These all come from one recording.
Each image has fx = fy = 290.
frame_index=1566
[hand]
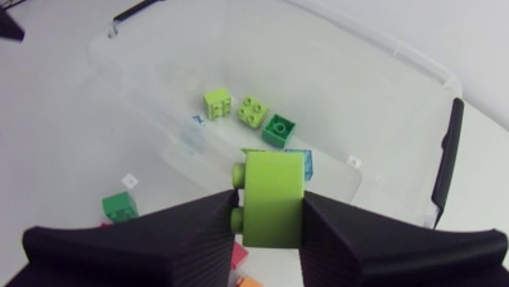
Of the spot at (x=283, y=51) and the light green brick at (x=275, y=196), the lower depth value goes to the light green brick at (x=275, y=196).
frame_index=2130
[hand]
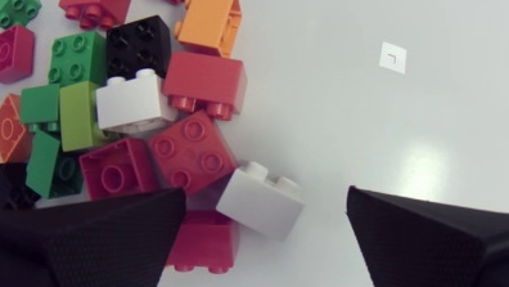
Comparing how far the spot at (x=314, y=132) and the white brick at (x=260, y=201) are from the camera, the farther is the spot at (x=314, y=132).
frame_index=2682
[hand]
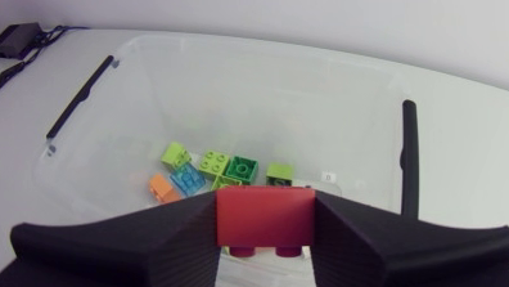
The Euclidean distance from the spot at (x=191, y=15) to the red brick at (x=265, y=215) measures five hundred seventy-one millimetres.
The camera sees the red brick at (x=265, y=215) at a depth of ninety millimetres.
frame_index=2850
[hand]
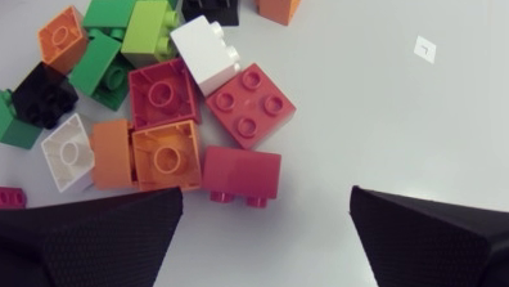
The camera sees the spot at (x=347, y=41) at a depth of one hundred sixty-two millimetres.
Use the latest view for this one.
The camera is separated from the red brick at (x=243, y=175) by one hundred twenty-one millimetres.
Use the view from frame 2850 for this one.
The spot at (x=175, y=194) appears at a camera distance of one hundred one millimetres.
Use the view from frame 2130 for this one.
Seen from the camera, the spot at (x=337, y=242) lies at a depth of one hundred forty-four millimetres.
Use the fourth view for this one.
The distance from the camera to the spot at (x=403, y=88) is one hundred fifty-seven millimetres.
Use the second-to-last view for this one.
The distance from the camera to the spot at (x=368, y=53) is five hundred nine millimetres.
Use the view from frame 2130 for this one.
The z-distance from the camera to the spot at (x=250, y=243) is one hundred forty-six millimetres.
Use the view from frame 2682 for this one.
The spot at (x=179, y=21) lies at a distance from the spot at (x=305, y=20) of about two hundred seventy-seven millimetres.
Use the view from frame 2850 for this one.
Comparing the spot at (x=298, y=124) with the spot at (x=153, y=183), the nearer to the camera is the spot at (x=153, y=183).
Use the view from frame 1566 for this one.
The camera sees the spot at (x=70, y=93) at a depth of three hundred ninety-eight millimetres.
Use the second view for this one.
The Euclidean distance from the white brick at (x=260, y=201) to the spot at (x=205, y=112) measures forty-six millimetres.
